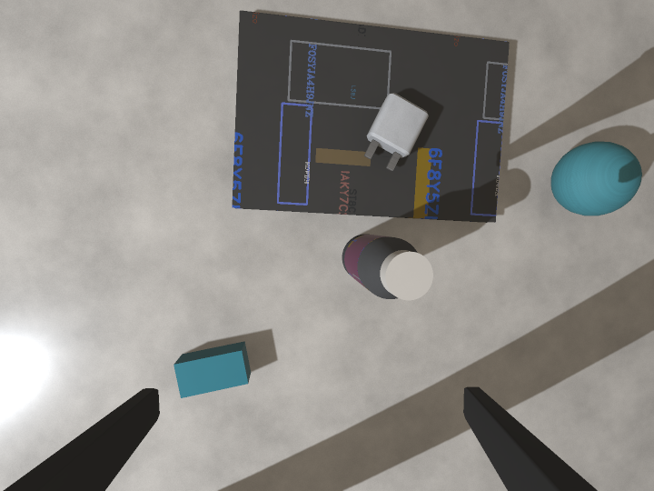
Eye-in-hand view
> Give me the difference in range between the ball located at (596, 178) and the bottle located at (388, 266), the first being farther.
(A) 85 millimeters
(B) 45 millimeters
(A)
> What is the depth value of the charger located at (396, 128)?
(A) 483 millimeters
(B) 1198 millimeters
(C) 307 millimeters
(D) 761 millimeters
(C)
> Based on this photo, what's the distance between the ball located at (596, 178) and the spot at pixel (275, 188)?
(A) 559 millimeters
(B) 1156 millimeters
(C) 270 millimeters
(C)
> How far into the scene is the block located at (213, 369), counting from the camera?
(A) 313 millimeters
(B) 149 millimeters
(A)
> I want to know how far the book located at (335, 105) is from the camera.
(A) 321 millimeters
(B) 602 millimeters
(A)
